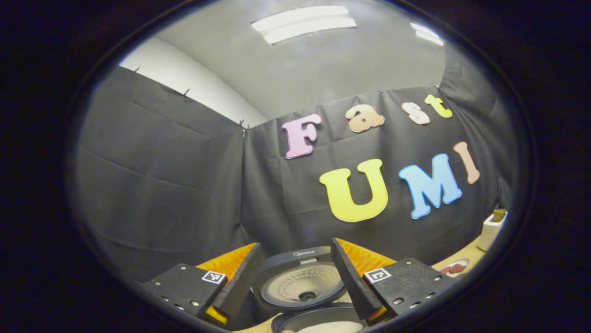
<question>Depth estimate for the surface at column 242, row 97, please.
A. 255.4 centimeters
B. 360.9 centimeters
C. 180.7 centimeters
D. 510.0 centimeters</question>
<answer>A</answer>
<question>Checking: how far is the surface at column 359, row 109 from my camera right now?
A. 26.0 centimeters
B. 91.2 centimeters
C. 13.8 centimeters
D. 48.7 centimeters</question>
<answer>B</answer>
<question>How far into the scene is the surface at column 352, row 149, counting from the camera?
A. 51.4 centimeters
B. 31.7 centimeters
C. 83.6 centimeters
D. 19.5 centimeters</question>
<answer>C</answer>
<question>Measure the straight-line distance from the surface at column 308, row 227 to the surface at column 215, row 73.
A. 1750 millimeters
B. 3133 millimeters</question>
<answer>B</answer>
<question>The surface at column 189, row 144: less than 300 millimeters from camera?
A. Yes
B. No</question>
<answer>B</answer>
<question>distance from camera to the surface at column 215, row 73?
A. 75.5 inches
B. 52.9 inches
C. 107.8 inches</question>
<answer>A</answer>
